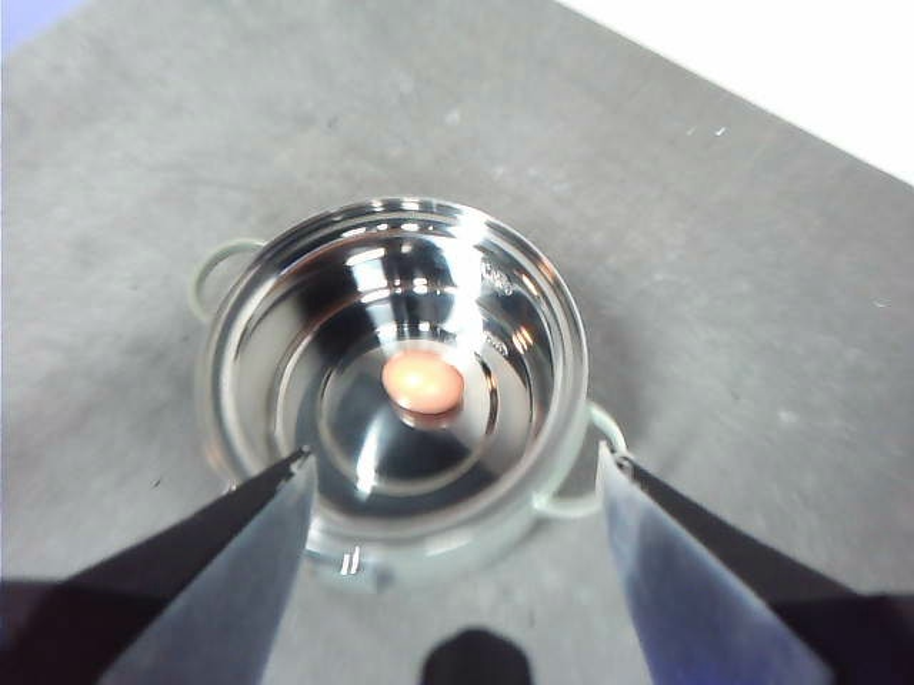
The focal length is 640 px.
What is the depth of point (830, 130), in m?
0.601
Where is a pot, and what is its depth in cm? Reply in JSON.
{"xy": [343, 421], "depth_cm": 45.2}
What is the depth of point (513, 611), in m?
0.449
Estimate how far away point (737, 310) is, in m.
0.538
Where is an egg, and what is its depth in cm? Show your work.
Pixel: (423, 383)
Edge pixels: (383, 383), (463, 383)
Size in pixels = 463 - 383 = 80 px
Actual size ≈ 5.5 cm
Depth = focal length * actual size / size in pixels = 640 * 5.5 / 80 = 44.0 cm
